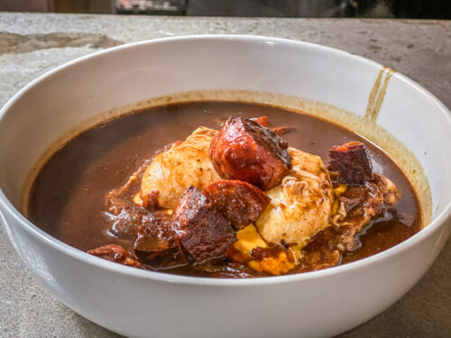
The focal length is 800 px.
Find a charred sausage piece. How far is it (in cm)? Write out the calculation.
Location: (250, 153)
Opposite edges: (215, 137), (288, 170)
Size in pixels = √((288 − 215)² + (170 − 137)²) = 80 px
Real size ≈ 3.1 cm
Depth = focal length × real size ÷ size in pixels = 800 × 3.1 ÷ 80 = 31.0 cm
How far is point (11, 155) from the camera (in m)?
0.33
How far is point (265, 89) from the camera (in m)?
0.41
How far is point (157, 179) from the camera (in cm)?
31.7
